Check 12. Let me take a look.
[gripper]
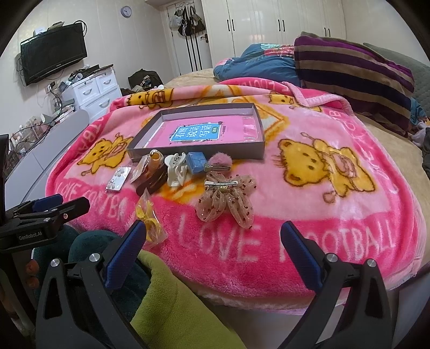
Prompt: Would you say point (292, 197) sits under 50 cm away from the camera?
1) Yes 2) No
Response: 1) Yes

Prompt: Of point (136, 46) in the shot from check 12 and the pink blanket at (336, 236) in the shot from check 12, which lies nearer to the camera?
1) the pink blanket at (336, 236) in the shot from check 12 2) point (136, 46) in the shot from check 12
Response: 1) the pink blanket at (336, 236) in the shot from check 12

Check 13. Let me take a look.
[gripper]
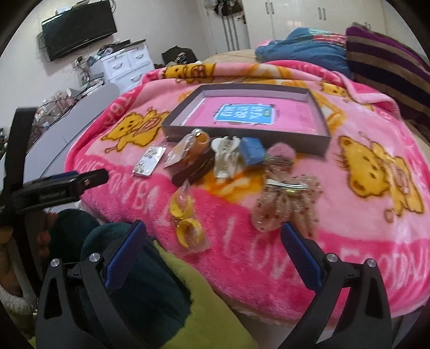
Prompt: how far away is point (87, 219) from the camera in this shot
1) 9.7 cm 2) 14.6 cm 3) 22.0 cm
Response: 3) 22.0 cm

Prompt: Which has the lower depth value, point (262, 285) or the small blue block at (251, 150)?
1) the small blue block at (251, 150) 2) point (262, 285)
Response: 2) point (262, 285)

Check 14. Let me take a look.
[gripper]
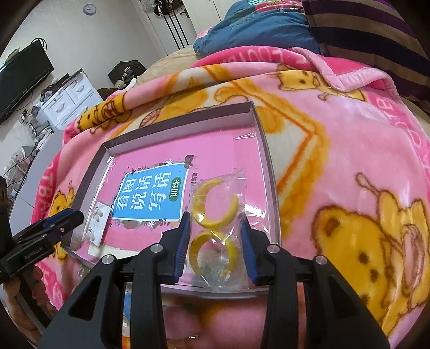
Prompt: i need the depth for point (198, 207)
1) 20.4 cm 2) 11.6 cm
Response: 2) 11.6 cm

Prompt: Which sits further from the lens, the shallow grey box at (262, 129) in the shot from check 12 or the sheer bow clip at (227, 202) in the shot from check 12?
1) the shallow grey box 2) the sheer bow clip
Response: 1) the shallow grey box

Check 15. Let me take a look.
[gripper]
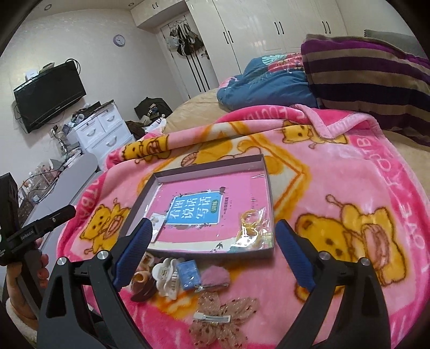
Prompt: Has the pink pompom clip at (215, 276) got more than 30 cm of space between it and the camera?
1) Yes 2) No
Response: 2) No

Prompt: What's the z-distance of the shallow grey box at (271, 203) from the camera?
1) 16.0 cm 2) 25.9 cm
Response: 2) 25.9 cm

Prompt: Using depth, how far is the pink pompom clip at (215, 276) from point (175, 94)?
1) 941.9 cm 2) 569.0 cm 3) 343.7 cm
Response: 3) 343.7 cm

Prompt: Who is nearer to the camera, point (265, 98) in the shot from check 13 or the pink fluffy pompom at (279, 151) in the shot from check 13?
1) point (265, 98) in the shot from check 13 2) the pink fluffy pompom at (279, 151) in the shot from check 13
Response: 2) the pink fluffy pompom at (279, 151) in the shot from check 13

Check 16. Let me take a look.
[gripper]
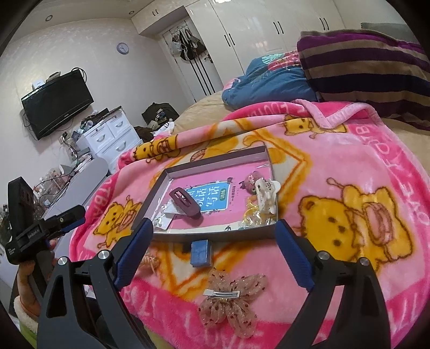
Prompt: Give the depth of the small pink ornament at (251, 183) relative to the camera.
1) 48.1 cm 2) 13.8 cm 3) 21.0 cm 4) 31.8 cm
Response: 4) 31.8 cm

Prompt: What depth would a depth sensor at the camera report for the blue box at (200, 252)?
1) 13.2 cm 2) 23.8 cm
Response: 2) 23.8 cm

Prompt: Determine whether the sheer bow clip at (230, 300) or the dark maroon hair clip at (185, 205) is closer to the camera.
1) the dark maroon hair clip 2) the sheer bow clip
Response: 2) the sheer bow clip

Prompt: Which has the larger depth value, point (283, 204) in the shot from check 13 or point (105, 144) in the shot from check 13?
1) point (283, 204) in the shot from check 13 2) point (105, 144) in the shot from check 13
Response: 2) point (105, 144) in the shot from check 13

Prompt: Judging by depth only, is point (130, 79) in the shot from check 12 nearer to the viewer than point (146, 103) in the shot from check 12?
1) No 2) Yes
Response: 1) No

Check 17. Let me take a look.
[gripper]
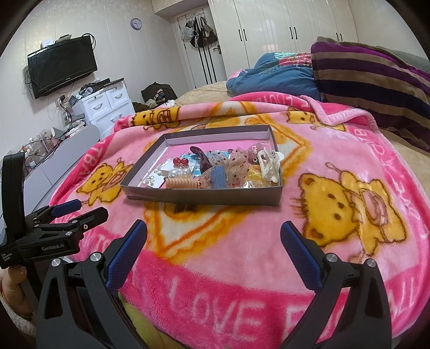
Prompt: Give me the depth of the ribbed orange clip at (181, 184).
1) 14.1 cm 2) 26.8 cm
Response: 2) 26.8 cm

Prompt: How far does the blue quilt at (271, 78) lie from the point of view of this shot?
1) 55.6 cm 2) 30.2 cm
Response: 1) 55.6 cm

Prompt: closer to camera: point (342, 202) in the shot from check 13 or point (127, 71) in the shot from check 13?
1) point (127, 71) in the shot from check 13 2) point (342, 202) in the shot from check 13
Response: 2) point (342, 202) in the shot from check 13

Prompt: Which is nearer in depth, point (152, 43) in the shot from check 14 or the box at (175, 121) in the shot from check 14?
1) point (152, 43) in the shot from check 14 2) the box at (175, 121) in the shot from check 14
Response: 2) the box at (175, 121) in the shot from check 14

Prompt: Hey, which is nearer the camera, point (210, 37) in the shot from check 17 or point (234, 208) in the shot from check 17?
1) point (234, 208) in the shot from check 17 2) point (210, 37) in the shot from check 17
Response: 1) point (234, 208) in the shot from check 17

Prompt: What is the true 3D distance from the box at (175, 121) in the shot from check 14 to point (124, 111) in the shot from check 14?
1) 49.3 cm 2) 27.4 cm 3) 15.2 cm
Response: 2) 27.4 cm

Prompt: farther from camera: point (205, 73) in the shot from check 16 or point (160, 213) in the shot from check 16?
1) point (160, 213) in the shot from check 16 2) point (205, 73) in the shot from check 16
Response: 2) point (205, 73) in the shot from check 16

